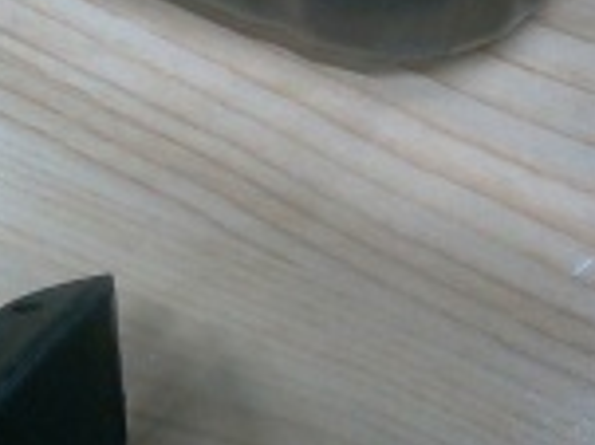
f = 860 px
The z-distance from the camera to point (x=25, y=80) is 14 centimetres.
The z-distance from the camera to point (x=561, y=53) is 13 centimetres.
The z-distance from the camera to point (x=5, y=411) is 7 centimetres.
